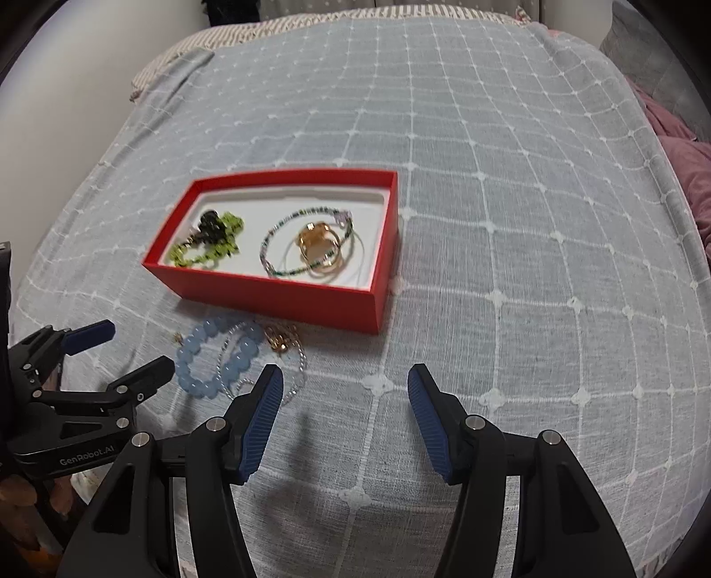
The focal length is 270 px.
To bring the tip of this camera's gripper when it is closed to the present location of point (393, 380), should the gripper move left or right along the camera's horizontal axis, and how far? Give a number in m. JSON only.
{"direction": "right", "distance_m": 0.027}

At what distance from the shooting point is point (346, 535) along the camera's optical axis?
0.396ft

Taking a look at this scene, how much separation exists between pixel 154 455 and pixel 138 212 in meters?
0.402

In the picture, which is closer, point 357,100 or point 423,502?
point 423,502

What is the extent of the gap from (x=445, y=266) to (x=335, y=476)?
167mm

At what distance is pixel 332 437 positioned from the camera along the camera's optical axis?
15.3 cm

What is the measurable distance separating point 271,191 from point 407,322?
14.7 cm

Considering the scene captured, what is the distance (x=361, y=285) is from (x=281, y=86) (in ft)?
1.885

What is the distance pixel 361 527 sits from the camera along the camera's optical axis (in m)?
0.123

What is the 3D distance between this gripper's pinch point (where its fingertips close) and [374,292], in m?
0.043

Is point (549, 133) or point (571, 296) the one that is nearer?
point (571, 296)

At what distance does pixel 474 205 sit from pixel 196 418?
0.975ft

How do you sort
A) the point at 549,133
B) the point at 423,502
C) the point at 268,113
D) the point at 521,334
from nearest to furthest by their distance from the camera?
the point at 423,502 → the point at 521,334 → the point at 549,133 → the point at 268,113

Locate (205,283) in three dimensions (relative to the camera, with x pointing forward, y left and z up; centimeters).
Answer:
(17.3, 10.0, 1.2)

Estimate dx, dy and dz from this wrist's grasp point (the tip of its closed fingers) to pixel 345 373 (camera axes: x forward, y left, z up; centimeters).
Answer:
(4.3, 0.3, -1.0)

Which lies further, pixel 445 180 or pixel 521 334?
pixel 445 180

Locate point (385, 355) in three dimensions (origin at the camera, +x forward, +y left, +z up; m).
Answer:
(0.174, -0.024, -0.035)

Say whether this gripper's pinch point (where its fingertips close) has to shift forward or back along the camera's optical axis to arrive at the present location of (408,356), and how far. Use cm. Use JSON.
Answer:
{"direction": "forward", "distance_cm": 4.3}

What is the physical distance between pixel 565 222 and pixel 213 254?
325 mm

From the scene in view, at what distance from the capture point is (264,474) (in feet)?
0.472

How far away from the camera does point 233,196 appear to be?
213mm

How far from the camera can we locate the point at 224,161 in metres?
0.317

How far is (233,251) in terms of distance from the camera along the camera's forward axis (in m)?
0.188

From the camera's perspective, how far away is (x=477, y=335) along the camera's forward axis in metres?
0.171

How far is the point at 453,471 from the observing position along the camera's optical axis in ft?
0.205

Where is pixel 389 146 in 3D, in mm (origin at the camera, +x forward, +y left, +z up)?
(284, -48, 183)

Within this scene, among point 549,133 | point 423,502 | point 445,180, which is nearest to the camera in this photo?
point 423,502
